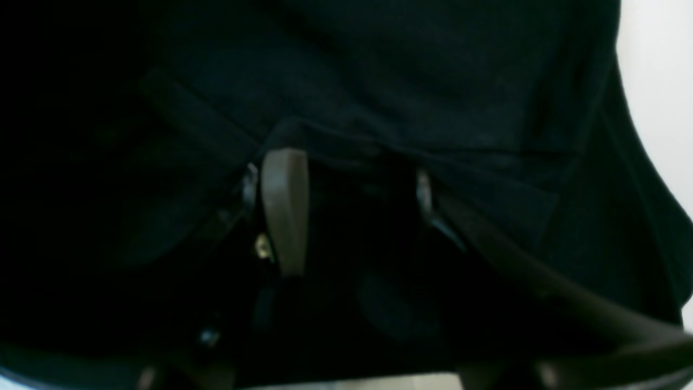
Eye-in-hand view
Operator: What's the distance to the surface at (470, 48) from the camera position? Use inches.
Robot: 4.6 in
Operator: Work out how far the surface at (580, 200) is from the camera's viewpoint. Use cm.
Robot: 12.1 cm
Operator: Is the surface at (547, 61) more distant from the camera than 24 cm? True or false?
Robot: false
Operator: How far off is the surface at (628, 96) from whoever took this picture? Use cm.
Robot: 12.3 cm
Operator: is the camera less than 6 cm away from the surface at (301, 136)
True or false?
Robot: false
